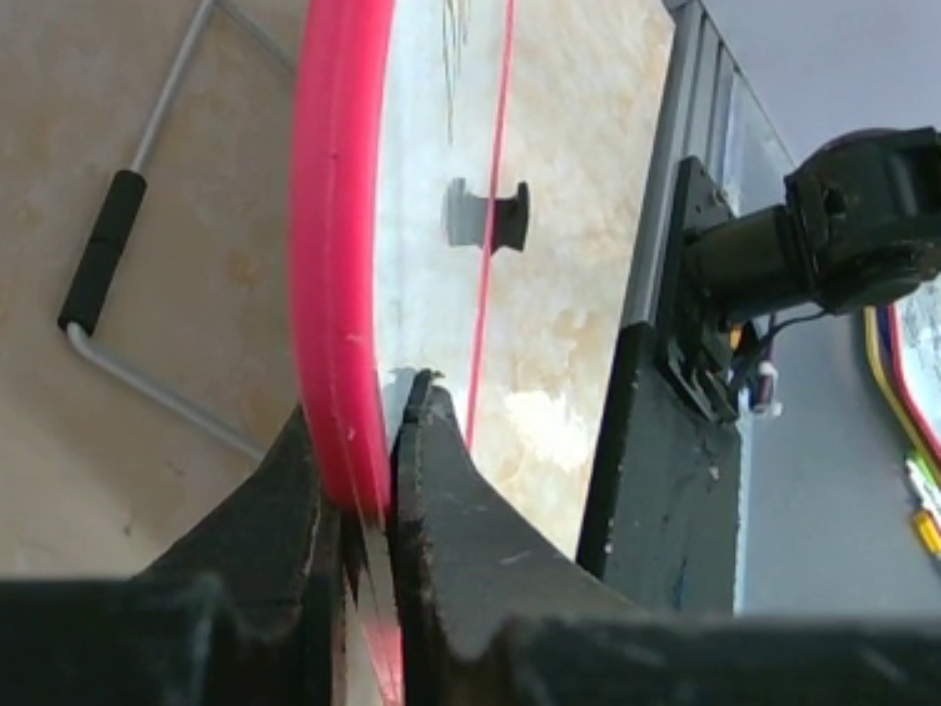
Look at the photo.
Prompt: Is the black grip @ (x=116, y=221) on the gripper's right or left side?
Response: left

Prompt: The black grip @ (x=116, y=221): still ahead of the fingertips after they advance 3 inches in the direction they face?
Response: yes

